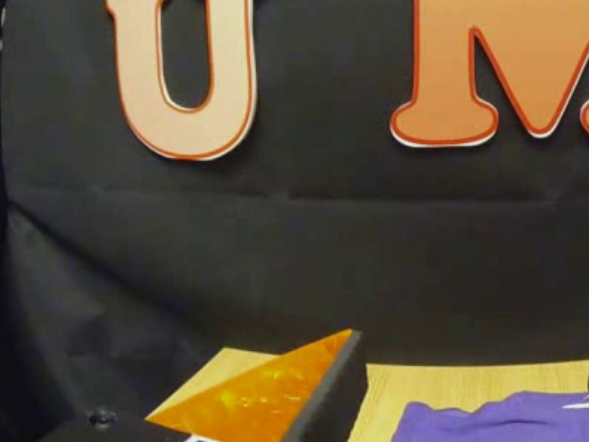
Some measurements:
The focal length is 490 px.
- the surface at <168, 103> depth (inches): 26
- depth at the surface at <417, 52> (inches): 19
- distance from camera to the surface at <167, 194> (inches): 29
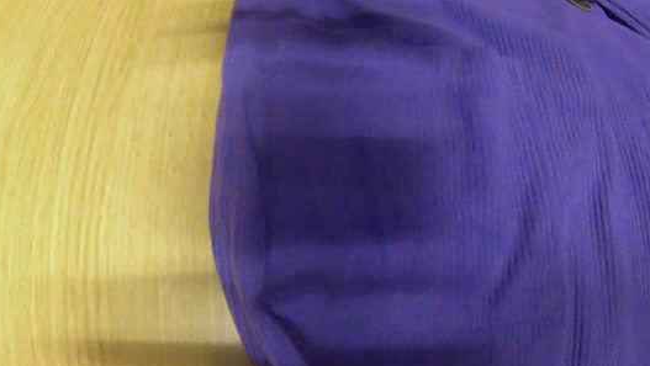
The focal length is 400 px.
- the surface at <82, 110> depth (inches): 7
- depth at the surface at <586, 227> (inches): 6
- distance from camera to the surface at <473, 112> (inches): 7
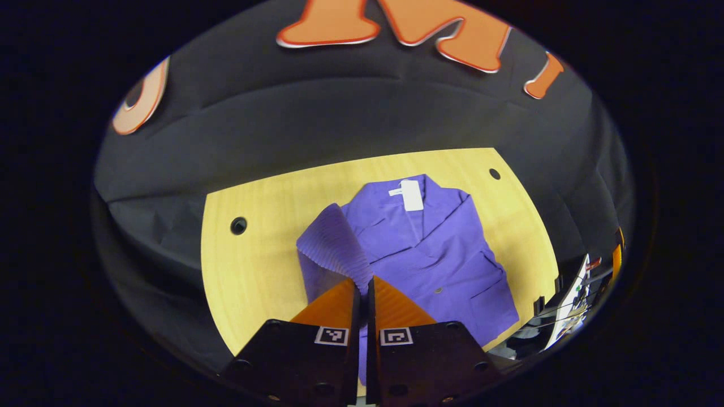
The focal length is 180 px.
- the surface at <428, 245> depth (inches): 17
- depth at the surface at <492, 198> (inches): 20
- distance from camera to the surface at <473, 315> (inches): 13
